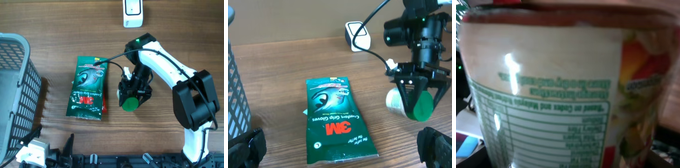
The gap between the jaw tips and the tub located at (424, 108) is about 0.295 m.
